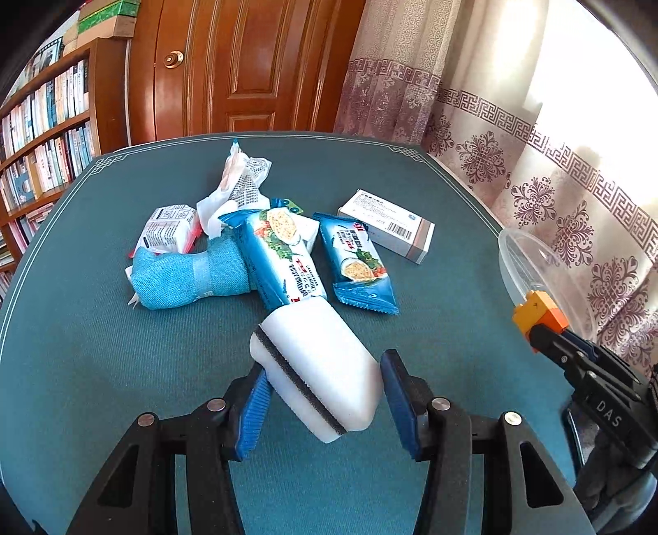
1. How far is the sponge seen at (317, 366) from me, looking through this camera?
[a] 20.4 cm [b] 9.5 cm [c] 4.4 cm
b
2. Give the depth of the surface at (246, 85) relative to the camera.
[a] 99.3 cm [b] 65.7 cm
b
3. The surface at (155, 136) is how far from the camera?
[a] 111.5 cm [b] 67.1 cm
b
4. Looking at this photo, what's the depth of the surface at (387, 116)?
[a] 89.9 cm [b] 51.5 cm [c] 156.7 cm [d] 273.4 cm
b
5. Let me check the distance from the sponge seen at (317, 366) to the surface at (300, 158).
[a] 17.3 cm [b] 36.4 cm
b
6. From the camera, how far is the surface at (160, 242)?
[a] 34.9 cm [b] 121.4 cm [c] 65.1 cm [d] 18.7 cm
d
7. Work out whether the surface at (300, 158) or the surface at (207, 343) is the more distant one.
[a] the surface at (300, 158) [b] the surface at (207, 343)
a
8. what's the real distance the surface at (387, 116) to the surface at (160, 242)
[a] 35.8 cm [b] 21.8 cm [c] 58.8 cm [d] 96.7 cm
c
